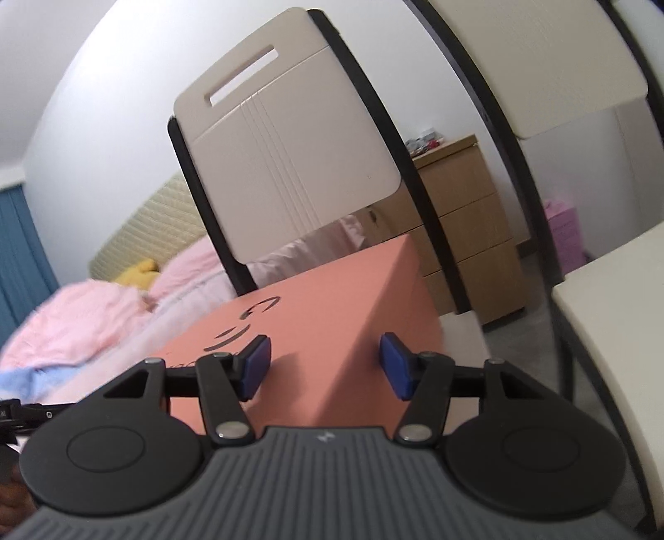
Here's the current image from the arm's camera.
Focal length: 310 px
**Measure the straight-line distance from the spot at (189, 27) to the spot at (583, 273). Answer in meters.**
1.842

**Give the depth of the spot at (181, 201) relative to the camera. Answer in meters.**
1.353

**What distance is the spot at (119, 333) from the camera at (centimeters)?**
63.5

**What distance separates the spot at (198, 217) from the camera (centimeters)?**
134.3

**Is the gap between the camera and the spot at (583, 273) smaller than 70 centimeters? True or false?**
true

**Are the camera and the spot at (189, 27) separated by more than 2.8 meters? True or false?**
false

